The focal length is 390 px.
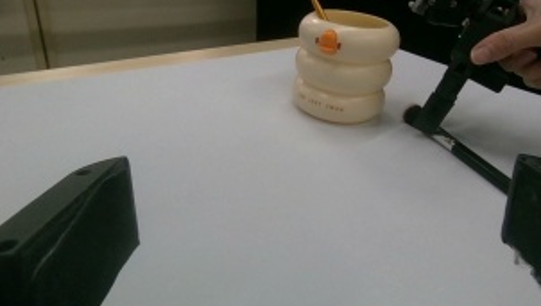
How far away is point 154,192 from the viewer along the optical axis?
0.28m

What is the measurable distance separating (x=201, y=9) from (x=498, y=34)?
162.4 centimetres

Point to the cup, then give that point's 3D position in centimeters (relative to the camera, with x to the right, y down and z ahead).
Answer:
(344, 68), at (7.1, -8.0, 36.8)

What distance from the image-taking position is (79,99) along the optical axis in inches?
15.68

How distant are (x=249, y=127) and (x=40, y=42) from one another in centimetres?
134.5

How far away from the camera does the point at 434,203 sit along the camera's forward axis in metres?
0.30

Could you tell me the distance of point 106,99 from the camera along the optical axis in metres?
0.41

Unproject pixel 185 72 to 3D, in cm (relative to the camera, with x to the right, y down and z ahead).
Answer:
(-10.7, -10.2, 49.0)

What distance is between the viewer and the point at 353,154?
13.86 inches

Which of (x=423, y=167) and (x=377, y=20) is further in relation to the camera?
(x=377, y=20)

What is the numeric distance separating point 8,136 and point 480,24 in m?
0.41

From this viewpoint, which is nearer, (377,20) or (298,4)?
(377,20)

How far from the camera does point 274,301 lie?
0.21m

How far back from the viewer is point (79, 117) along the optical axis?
0.37 m

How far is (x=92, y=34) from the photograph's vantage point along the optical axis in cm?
150.2

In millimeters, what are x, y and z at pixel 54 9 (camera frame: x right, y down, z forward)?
(-764, -509, 1378)

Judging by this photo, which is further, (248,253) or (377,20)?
(377,20)

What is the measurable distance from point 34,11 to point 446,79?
1.45 meters
